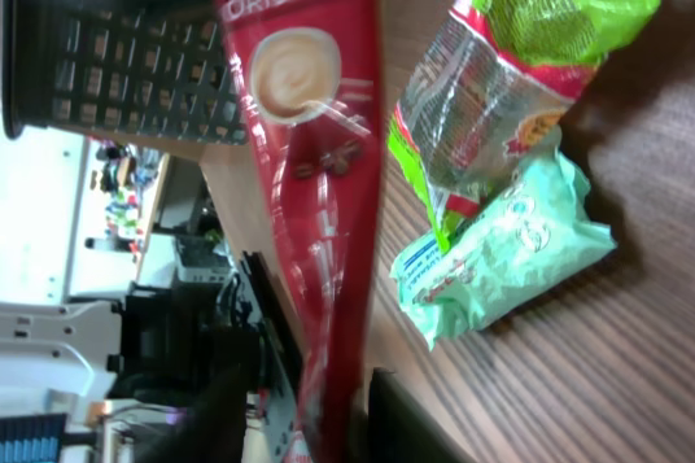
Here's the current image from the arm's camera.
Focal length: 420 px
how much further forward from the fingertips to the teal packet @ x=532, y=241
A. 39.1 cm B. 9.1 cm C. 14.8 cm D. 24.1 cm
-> B
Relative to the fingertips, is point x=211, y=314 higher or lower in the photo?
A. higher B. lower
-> A
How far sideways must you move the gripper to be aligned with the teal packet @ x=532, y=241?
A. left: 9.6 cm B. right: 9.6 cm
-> B
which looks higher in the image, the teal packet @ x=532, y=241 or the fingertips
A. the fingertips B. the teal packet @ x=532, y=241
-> B
